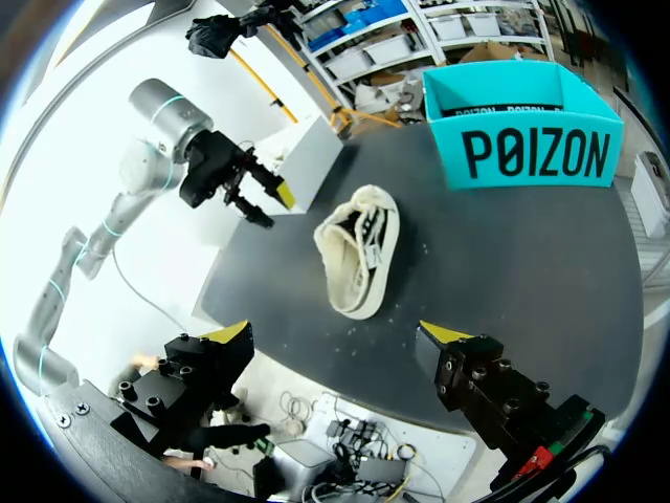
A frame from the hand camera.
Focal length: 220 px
**Question:** Estimate the distance from the camera to the teal shoebox near <492, 99>.
**Answer:** Close to 13.8 inches.

**Question:** Looking at the picture, what's the actual width of the shoe near <357, 238>?
**Answer:** I'd say 5.2 inches.

**Question:** Checking: how far is the teal shoebox near <492, 99> from the shoe near <357, 238>?
**Answer:** Close to 20.1 inches.

